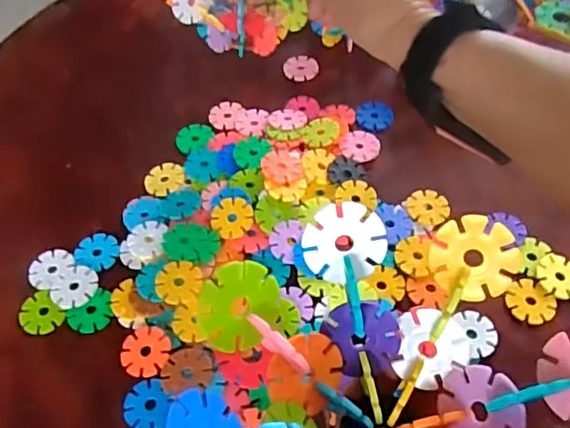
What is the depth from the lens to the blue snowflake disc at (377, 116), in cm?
48.5
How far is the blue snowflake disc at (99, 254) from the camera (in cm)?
41.0
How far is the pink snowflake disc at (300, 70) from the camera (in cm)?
52.6
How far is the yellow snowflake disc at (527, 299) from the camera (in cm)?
37.7
